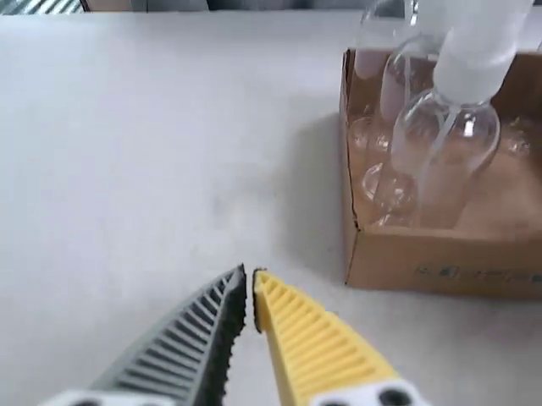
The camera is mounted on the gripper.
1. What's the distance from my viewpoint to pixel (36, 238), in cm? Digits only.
24.9
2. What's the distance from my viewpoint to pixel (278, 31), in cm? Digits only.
40.6
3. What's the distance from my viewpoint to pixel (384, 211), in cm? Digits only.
23.4
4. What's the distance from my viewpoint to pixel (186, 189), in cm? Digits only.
27.0
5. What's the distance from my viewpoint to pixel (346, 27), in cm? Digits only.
40.4
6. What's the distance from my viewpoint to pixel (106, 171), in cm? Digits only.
28.4
